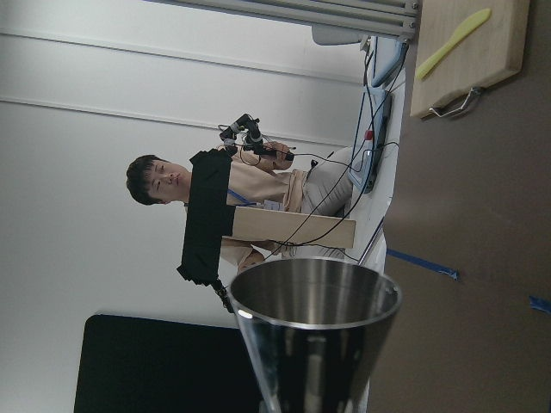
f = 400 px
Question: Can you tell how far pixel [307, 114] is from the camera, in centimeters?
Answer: 264.0 centimeters

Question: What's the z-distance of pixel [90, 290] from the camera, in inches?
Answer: 98.6 inches

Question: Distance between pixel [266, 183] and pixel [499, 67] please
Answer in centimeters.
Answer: 149.1 centimeters

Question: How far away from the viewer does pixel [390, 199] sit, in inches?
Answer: 39.6 inches

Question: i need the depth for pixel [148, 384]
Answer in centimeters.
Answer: 243.4 centimeters

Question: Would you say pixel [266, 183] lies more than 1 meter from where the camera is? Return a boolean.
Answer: True

